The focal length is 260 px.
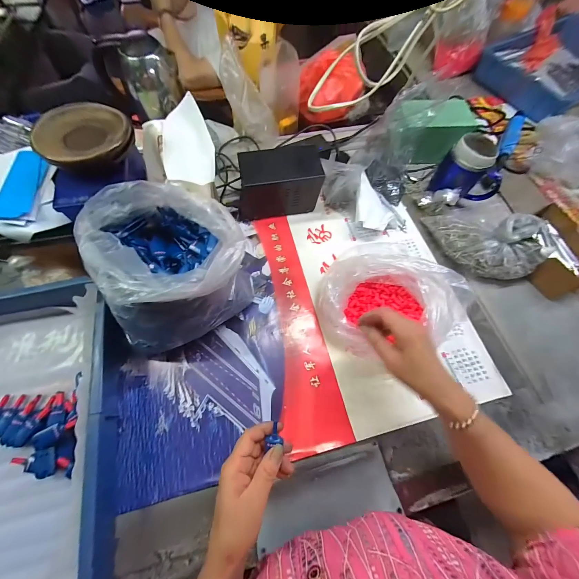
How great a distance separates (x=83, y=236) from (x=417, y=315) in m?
0.51

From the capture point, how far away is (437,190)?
570mm

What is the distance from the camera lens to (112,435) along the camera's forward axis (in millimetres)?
383

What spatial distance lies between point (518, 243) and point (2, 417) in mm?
907

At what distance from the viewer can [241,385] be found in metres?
0.43

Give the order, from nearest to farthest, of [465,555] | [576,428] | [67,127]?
[465,555] → [67,127] → [576,428]

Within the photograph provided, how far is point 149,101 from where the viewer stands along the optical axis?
66.8cm

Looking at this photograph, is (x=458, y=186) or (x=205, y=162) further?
(x=458, y=186)

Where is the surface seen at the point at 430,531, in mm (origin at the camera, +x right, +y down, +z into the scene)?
(140, 240, 256)

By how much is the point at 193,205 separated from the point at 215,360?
0.841ft

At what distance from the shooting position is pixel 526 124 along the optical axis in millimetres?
717

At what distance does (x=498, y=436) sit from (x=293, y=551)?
263mm

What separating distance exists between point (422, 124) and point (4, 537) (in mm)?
921

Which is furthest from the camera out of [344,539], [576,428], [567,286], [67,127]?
[567,286]

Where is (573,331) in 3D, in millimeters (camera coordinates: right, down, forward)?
(537, 80, 487)

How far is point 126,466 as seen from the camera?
0.38 metres

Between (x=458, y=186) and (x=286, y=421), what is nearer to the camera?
(x=286, y=421)

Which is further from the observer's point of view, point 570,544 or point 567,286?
point 567,286

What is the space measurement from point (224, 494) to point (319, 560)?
11.1 cm

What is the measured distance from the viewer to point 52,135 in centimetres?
33.9

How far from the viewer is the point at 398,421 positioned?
44.1cm

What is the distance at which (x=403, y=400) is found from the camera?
44.8cm

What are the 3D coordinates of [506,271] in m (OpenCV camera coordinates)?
(0.422, -0.036, 0.503)
